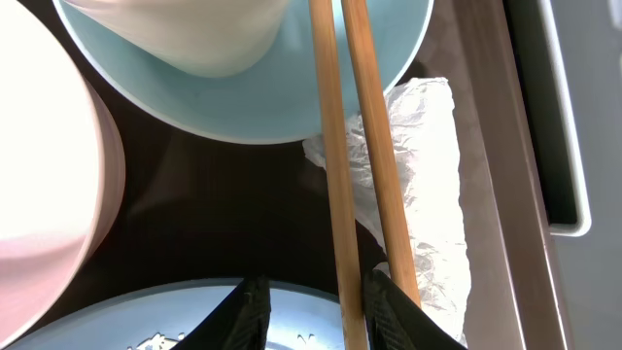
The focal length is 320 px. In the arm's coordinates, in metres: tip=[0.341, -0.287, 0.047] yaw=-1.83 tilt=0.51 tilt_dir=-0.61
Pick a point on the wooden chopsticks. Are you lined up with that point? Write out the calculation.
Wooden chopsticks: at (334, 194)
Spot straight below the gripper: (290, 251)
Gap right in the image ≈ 0.006 m
Gap up in the image ≈ 0.028 m
Image right, in the arm's axes = (cos(yaw), sin(yaw)) = (cos(-1.83), sin(-1.83)) = (-0.256, -0.967)
Image up, in the arm's axes = (-sin(yaw), cos(yaw)) = (0.967, -0.256)
Move = gap right · image right + gap up · image up = 0.006 · (-0.256, -0.967) + 0.028 · (0.967, -0.256) = (0.026, -0.013) m
Goal = tip + move = (0.341, -0.287) + (0.026, -0.013) = (0.367, -0.300) m
Distance to move = √(0.026² + (-0.013)²) = 0.029 m
Lined up (within 0.02 m)? 0.029 ≥ 0.02, so no
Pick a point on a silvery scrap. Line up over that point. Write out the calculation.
Silvery scrap: at (427, 175)
Spot straight below the gripper: (290, 251)
Gap right in the image ≈ 0.046 m
Gap up in the image ≈ 0.035 m
Image right, in the arm's axes = (cos(yaw), sin(yaw)) = (cos(-1.83), sin(-1.83)) = (-0.256, -0.967)
Image up, in the arm's axes = (-sin(yaw), cos(yaw)) = (0.967, -0.256)
Move = gap right · image right + gap up · image up = 0.046 · (-0.256, -0.967) + 0.035 · (0.967, -0.256) = (0.022, -0.053) m
Goal = tip + move = (0.341, -0.287) + (0.022, -0.053) = (0.363, -0.340) m
Distance to move = √(0.022² + (-0.053)²) = 0.057 m
Lined up before moving (within 0.02 m)? 0.057 ≥ 0.02, so no
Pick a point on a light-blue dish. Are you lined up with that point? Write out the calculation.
Light-blue dish: at (243, 97)
Spot straight below the gripper: (290, 251)
Gap right in the image ≈ -0.022 m
Gap up in the image ≈ 0.068 m
Image right, in the arm's axes = (cos(yaw), sin(yaw)) = (cos(-1.83), sin(-1.83)) = (-0.256, -0.967)
Image up, in the arm's axes = (-sin(yaw), cos(yaw)) = (0.967, -0.256)
Move = gap right · image right + gap up · image up = -0.022 · (-0.256, -0.967) + 0.068 · (0.967, -0.256) = (0.071, 0.004) m
Goal = tip + move = (0.341, -0.287) + (0.071, 0.004) = (0.412, -0.283) m
Distance to move = √(0.071² + 0.004²) = 0.071 m
Lined up (within 0.02 m)? 0.071 ≥ 0.02, so no
